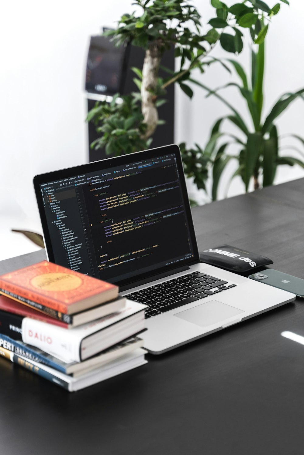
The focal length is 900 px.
physical length of the macbook pro laptop seen at x=145, y=244 = 0.4 m.
